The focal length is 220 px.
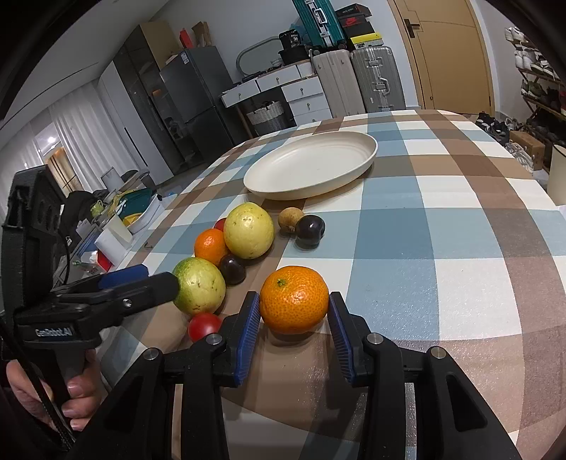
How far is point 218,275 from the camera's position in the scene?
0.168 metres

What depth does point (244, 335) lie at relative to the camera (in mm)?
86

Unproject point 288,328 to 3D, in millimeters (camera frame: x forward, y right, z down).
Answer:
(112, -3, 45)

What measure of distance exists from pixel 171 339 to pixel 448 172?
35.6 cm

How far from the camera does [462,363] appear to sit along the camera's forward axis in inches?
3.28

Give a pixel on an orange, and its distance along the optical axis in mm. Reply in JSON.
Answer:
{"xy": [294, 301], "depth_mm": 110}

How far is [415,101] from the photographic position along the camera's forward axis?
161.1cm

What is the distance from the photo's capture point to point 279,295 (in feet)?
0.369

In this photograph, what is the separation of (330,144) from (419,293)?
0.300 metres

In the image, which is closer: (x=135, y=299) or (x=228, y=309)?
(x=135, y=299)

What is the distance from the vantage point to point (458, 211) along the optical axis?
0.162 metres

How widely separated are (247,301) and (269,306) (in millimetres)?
12

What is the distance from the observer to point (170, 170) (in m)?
2.767

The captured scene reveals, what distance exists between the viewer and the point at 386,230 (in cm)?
17.9

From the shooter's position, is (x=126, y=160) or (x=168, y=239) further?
(x=126, y=160)

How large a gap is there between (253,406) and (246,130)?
97.61 inches

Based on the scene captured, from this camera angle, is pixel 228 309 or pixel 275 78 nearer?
pixel 228 309

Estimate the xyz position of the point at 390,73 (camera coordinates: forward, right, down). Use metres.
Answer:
(1.163, 0.749, -1.326)
